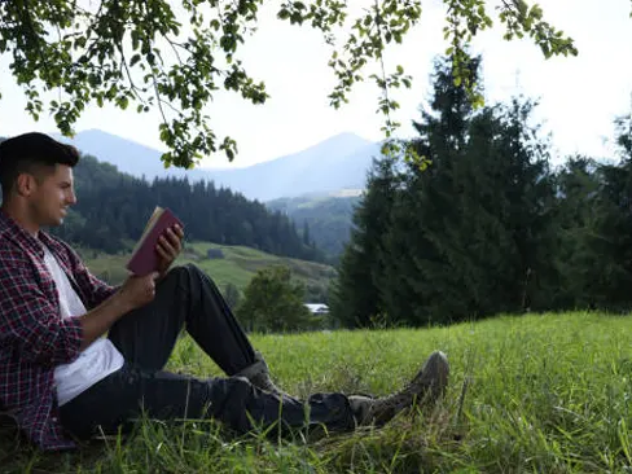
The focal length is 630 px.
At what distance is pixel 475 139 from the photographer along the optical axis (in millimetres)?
25662

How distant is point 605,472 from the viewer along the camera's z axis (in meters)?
2.47

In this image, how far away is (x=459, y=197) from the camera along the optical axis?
27599 mm

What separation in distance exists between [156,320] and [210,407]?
714 mm

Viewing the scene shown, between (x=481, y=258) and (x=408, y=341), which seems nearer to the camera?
(x=408, y=341)

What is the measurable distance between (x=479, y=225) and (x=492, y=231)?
55 cm

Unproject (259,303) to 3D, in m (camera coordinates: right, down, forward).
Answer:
(-5.35, 6.38, 60.52)

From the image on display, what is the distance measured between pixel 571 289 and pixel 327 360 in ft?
63.2

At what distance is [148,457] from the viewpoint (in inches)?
115

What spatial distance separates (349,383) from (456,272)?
858 inches

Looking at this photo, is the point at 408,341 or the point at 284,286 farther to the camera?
the point at 284,286

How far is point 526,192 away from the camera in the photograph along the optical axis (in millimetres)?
24853

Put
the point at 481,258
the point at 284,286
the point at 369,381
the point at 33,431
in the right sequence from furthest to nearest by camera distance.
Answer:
1. the point at 284,286
2. the point at 481,258
3. the point at 369,381
4. the point at 33,431

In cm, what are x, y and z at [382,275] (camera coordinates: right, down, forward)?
(339, 194, 3181)

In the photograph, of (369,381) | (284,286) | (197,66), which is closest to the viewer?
(369,381)

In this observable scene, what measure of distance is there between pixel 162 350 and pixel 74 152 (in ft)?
4.18

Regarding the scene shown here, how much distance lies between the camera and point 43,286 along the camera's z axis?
133 inches

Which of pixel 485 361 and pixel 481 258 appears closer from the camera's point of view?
pixel 485 361

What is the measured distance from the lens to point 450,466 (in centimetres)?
280

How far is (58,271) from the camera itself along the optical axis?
12.4 ft

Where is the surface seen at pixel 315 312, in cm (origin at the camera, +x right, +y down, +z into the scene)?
(-4, 854, 7102)

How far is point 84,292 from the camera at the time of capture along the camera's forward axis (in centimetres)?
419

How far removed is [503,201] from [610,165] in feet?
14.6
